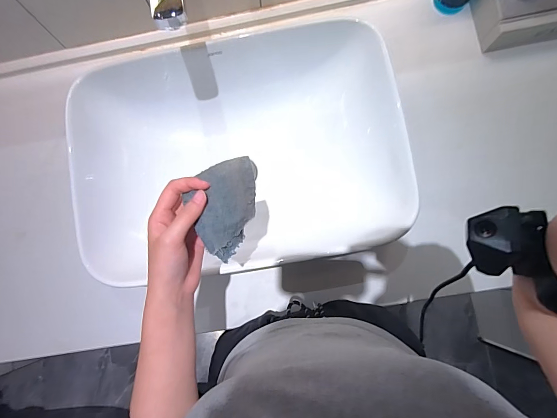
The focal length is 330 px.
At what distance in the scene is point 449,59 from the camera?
68.0 centimetres

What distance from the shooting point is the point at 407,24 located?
693mm

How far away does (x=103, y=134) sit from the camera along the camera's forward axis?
0.549m

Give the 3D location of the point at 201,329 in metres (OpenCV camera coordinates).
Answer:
(-0.146, 0.225, 0.592)

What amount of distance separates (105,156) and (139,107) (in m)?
0.112

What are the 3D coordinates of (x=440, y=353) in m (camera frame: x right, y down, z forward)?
(0.279, 0.254, 0.578)

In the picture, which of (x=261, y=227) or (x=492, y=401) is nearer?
(x=492, y=401)

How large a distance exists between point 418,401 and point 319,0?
2.368 feet

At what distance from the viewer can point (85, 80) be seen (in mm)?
527

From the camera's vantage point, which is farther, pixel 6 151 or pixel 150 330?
pixel 6 151

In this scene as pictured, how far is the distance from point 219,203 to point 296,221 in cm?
30.5

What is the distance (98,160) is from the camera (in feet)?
1.771

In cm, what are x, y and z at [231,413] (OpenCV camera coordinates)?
(-3.0, 12.7, 19.5)

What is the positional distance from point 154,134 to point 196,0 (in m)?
0.251

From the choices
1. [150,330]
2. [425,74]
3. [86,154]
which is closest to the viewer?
[150,330]

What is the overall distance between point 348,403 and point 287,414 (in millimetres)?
37

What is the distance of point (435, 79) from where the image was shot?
677mm

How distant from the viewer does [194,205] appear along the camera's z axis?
0.317 metres

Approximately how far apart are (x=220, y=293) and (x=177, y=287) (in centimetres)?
29.6

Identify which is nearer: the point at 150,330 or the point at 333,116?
the point at 150,330

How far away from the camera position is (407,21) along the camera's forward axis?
2.277 feet

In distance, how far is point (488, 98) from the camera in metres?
0.654

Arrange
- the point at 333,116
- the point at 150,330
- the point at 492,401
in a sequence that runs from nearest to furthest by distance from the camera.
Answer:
the point at 492,401 → the point at 150,330 → the point at 333,116
